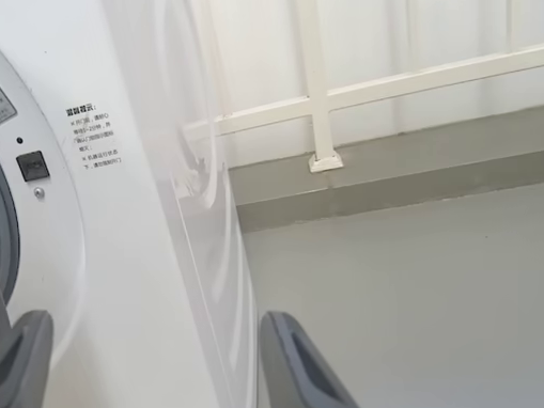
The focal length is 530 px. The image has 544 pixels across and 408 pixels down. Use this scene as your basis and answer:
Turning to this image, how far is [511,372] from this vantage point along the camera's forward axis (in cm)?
68.7

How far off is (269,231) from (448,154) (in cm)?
36.5

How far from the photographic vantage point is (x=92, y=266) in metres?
0.38

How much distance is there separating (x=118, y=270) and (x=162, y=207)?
64 mm

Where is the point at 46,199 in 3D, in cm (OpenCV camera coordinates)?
(-17.1, -0.5, 37.6)

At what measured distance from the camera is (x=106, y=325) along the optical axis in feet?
1.32

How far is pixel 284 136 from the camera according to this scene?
1.13 meters

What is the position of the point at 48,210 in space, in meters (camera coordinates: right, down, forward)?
(-0.172, 0.004, 0.381)

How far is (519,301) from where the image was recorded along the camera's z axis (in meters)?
0.81

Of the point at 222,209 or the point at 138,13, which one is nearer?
the point at 138,13

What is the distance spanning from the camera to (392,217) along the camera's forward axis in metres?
1.09

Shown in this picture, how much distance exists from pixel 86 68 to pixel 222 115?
0.77 metres

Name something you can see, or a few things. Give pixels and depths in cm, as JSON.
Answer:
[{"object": "white railing", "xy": [418, 71], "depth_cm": 109.9}]

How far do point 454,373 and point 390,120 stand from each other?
23.87 inches

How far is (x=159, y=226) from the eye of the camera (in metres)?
0.37

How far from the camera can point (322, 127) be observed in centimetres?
109.5

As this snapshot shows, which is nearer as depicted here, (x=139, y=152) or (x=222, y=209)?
(x=139, y=152)

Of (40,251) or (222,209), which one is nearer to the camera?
(40,251)
